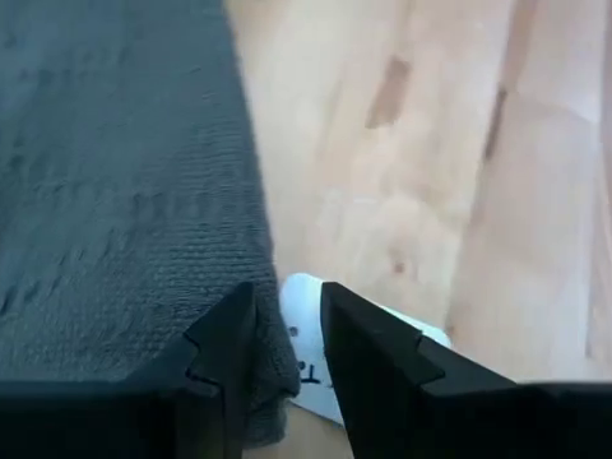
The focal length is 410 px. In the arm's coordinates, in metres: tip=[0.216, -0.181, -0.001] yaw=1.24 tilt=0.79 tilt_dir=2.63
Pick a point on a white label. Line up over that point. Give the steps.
White label: pixel (307, 306)
Going straight down, the gripper lands at: (284, 314)
Gap right in the image: about 0.007 m
Gap up in the image: about 0.002 m
Image right, in the arm's axes = (cos(yaw), sin(yaw)) = (cos(1.24), sin(1.24)) = (0.325, 0.946)
Image up, in the arm's axes = (-sin(yaw), cos(yaw)) = (-0.946, 0.325)
Move = gap right * image right + gap up * image up = 0.007 * (0.325, 0.946) + 0.002 * (-0.946, 0.325) = (0.000, 0.007) m
Goal = tip + move = (0.216, -0.181) + (0.000, 0.007) = (0.216, -0.174) m
Length of the move = sqrt(0.000^2 + 0.007^2) = 0.007 m
Lined up before the move (within 0.02 m)? 0.007 < 0.02, so yes
